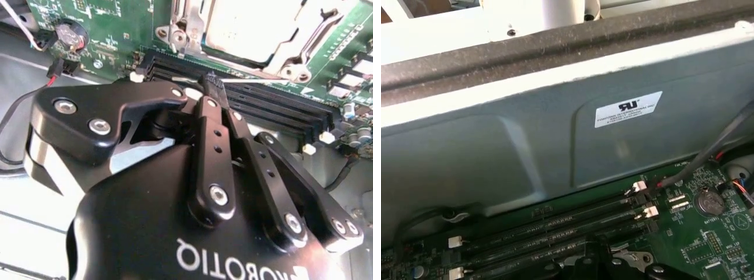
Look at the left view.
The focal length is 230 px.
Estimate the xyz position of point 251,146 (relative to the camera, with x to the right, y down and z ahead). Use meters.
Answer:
(0.031, 0.004, 0.109)

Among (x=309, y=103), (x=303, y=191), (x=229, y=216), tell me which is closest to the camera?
(x=229, y=216)

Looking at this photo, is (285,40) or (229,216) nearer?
(229,216)

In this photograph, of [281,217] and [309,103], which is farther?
[309,103]

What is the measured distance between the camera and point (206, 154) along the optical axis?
88 millimetres

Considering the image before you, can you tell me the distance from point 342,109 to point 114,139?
0.494ft

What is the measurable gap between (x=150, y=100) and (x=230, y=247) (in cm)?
7.0

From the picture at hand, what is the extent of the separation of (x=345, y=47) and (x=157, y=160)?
0.378 feet

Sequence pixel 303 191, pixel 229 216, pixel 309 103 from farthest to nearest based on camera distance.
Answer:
pixel 309 103 > pixel 303 191 > pixel 229 216

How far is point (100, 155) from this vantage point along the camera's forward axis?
0.080 m

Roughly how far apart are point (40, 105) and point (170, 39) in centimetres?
8.7

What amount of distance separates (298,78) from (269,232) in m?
0.104

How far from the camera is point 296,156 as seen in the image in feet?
0.624

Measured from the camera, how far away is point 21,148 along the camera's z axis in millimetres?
162

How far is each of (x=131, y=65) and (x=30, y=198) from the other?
0.368 ft

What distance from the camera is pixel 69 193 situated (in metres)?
0.077

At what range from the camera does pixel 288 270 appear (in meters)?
0.072

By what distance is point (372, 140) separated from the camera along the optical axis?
0.587ft

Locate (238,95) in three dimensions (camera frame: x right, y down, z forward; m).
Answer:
(0.038, -0.031, 0.165)

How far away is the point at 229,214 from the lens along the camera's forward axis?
0.071m

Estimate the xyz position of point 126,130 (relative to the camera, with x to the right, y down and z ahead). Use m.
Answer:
(-0.028, -0.004, 0.108)

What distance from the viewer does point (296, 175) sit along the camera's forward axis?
11.3 centimetres

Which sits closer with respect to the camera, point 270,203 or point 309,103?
point 270,203
